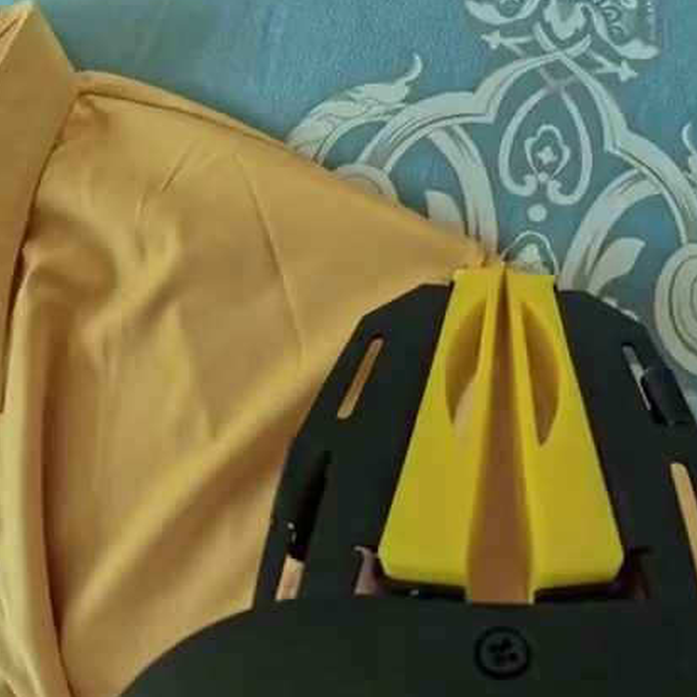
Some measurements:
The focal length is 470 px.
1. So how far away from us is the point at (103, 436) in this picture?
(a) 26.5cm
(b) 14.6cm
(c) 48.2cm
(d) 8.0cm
(a) 26.5cm
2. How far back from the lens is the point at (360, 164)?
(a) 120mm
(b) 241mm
(b) 241mm
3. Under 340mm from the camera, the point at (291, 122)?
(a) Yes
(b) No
(a) Yes
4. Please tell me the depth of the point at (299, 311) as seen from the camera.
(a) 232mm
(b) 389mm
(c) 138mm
(a) 232mm
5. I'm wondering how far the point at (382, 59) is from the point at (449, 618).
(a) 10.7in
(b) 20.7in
(a) 10.7in
